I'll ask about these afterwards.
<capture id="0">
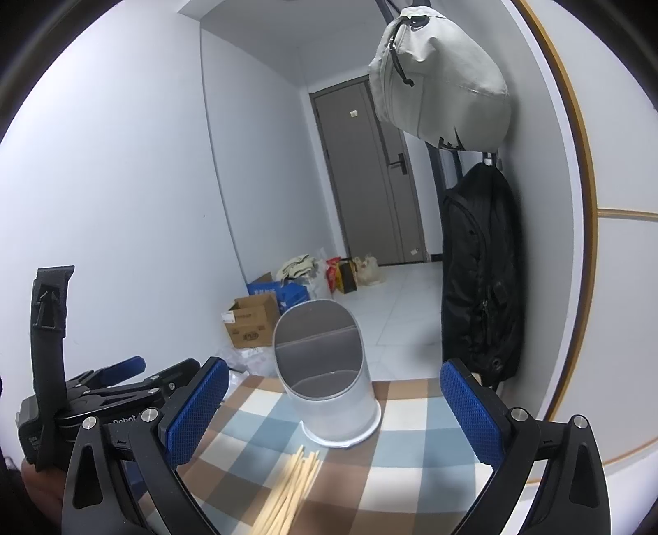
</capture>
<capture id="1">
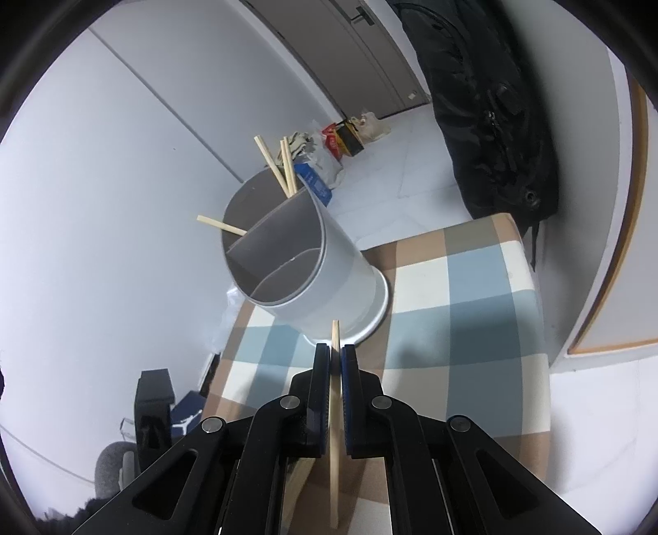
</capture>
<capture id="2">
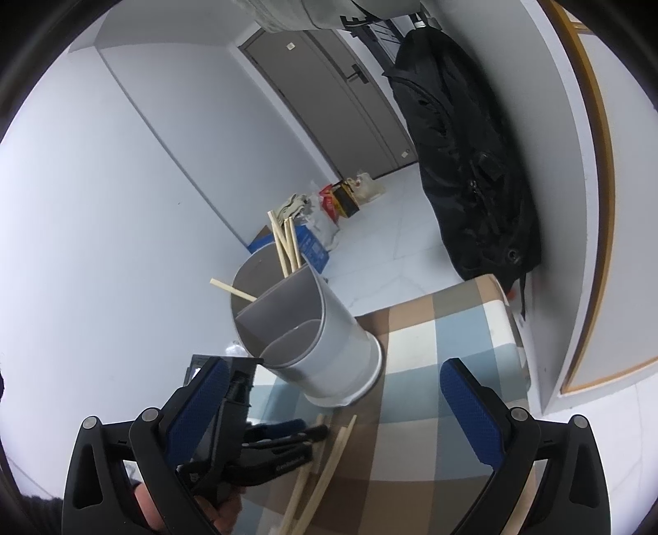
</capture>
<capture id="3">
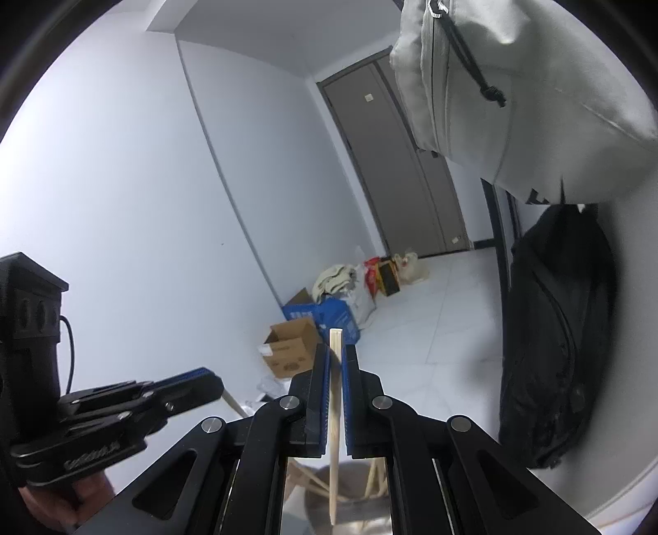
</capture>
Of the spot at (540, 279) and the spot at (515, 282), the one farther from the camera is the spot at (515, 282).
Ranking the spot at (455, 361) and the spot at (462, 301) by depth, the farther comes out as the spot at (462, 301).
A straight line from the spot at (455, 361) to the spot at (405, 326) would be 18.0 in long.
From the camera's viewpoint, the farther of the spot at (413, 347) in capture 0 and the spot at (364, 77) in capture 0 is the spot at (364, 77) in capture 0.
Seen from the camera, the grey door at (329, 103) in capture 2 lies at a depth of 75.5 in.
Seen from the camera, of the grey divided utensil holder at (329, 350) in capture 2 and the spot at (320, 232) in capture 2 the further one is the spot at (320, 232) in capture 2.
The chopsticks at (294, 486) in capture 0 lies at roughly 9.3 in from the camera.
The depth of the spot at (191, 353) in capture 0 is 41.8 in.
